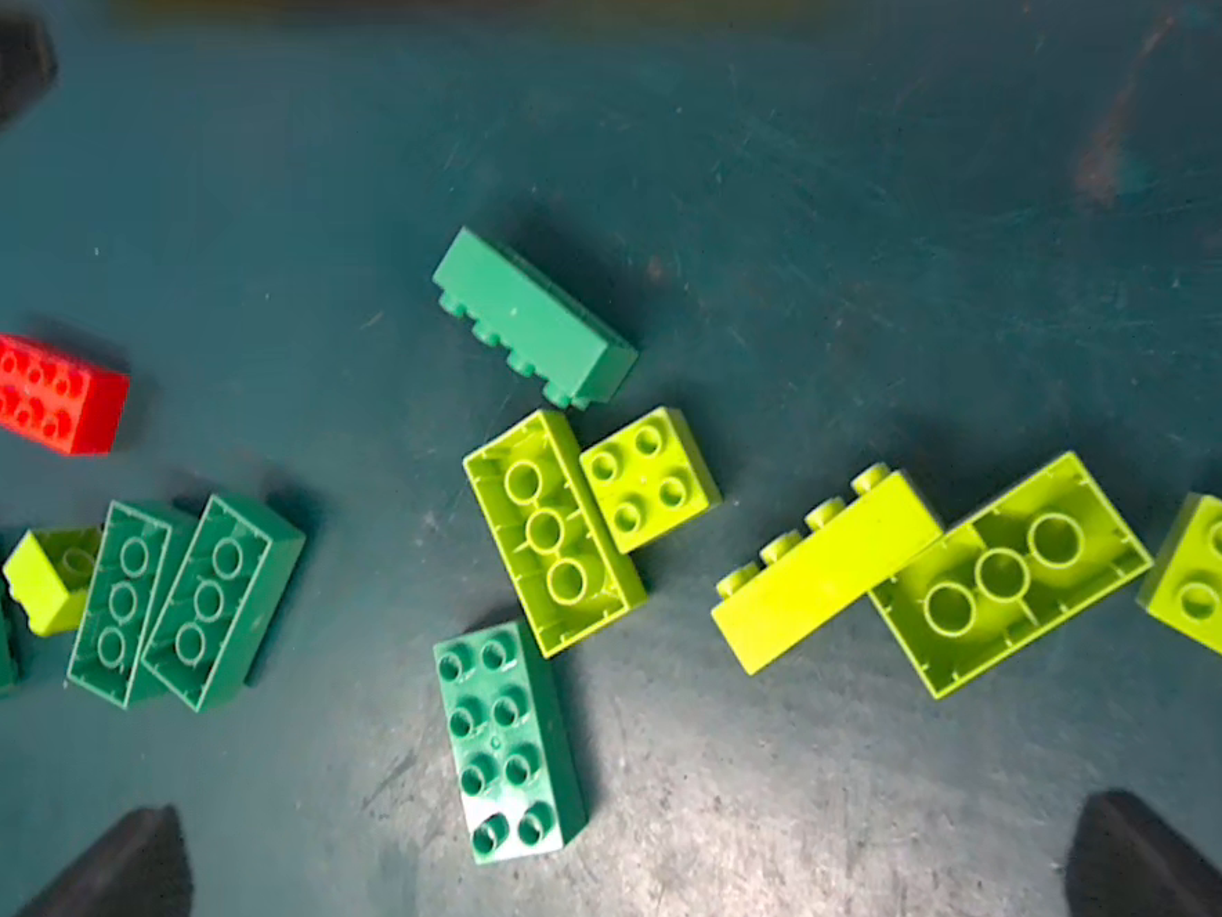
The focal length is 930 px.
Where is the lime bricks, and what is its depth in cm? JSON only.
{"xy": [1005, 569], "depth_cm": 25.4}
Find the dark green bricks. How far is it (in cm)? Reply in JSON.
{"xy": [508, 742], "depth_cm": 29.3}
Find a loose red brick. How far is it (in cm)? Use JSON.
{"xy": [49, 390], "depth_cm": 37.5}
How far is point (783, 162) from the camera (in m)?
0.302
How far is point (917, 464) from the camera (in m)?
0.277
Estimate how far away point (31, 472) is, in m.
0.404
